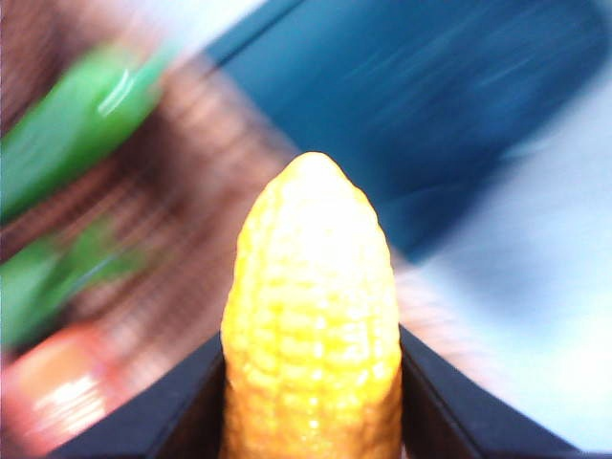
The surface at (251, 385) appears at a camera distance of 8.1 cm.
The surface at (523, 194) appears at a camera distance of 26.3 cm.
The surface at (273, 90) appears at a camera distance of 24.4 cm.
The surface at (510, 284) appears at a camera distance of 26.3 cm.
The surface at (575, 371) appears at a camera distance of 26.6 cm.
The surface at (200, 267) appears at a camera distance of 22.4 cm.
